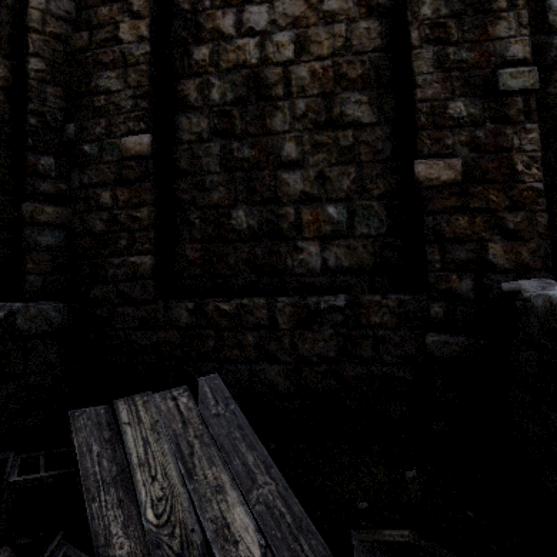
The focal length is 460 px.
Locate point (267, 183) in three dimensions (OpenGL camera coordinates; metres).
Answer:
(-0.16, 1.28, -6.02)

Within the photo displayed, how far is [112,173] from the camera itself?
20.3ft

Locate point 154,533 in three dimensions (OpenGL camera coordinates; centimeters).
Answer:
(-89, -179, -338)

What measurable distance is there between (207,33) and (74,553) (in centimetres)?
610

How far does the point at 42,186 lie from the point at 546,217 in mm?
6273

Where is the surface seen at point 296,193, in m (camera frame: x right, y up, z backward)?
(0.22, 1.13, -5.95)

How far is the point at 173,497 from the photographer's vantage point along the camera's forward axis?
363 cm

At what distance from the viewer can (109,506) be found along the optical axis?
11.6 ft

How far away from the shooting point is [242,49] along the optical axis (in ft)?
19.9

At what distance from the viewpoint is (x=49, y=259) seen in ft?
20.2

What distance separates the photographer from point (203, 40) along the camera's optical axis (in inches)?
244

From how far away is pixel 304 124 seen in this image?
5.91 meters

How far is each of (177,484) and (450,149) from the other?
175 inches

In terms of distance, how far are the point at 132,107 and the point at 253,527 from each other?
5.28 m

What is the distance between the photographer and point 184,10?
627 cm

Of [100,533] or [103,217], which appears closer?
[100,533]

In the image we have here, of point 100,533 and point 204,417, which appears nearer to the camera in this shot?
point 100,533

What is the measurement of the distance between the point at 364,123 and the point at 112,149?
3.46 m

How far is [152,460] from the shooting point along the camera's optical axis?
389 cm

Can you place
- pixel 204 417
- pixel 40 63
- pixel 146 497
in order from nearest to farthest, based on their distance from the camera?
pixel 146 497 → pixel 204 417 → pixel 40 63

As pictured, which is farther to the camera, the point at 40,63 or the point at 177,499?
the point at 40,63

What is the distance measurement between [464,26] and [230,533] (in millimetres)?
5666

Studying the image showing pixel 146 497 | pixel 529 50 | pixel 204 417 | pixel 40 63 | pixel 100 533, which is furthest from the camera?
pixel 40 63
